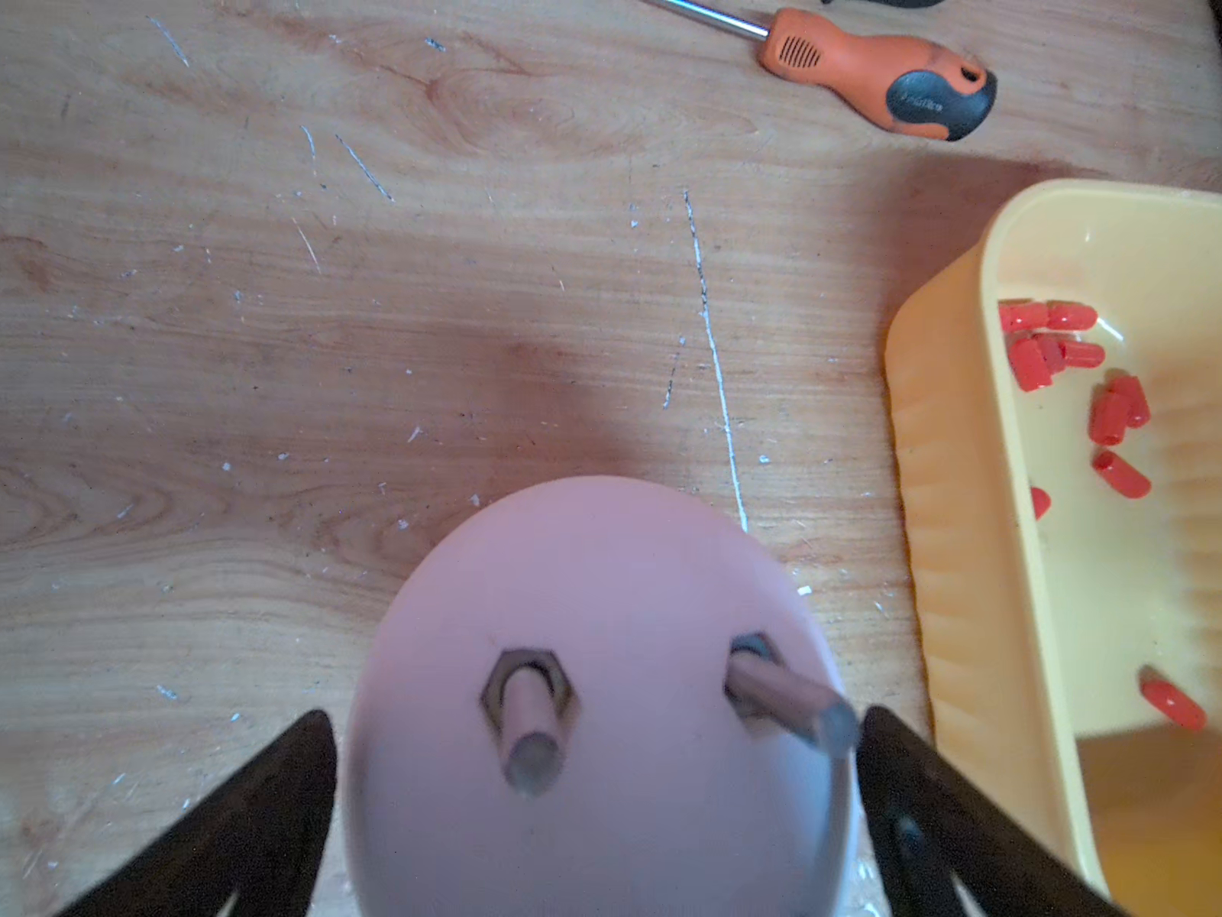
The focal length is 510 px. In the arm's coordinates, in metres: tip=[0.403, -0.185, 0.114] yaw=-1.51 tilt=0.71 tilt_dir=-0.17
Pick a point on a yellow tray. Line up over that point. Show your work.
Yellow tray: pixel (1171, 581)
Where the gripper would land: (592, 734)
Gap right in the picture ≈ 0.289 m
Gap up in the picture ≈ 0.021 m
Picture right, in the arm's axes = (cos(yaw), sin(yaw)) = (cos(-1.51), sin(-1.51)) = (0.061, -0.998)
Picture up, in the arm's axes = (-sin(yaw), cos(yaw)) = (0.998, 0.061)
Move = gap right × picture right + gap up × picture up = 0.289 × (0.061, -0.998) + 0.021 × (0.998, 0.061) = (0.039, -0.287) m
Target = tip + move = (0.403, -0.185) + (0.039, -0.287) = (0.442, -0.472) m
Length of the move = √(0.039² + (-0.287)²) = 0.290 m
Lined up before moving (within 0.02 m)? 0.290 ≥ 0.02, so no
